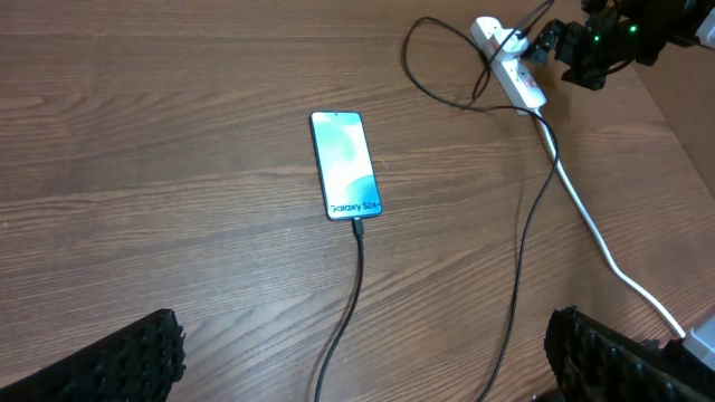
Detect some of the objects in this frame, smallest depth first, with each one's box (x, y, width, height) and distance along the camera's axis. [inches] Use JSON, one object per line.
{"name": "black charging cable", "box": [314, 218, 50, 184], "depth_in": 18.2}
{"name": "smartphone", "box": [309, 112, 73, 108], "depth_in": 19.3}
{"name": "white power strip", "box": [470, 17, 76, 92], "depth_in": 25.7}

